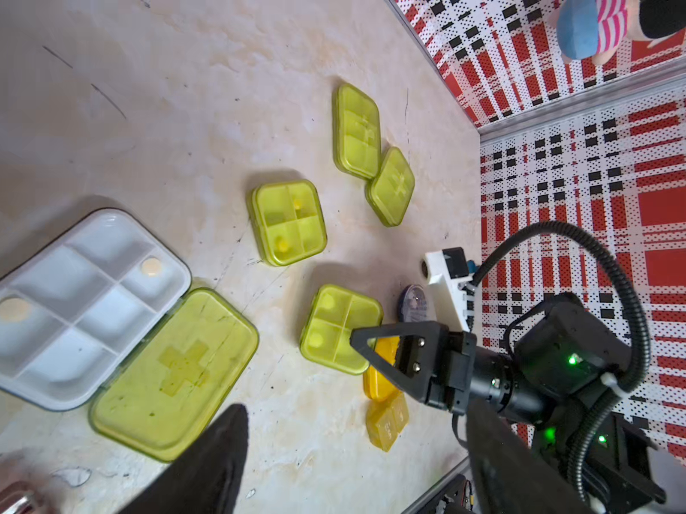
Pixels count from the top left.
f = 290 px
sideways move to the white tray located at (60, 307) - 17 centimetres to the left
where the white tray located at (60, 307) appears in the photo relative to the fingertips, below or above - above
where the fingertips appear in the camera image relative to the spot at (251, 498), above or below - above
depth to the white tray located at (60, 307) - 16 centimetres
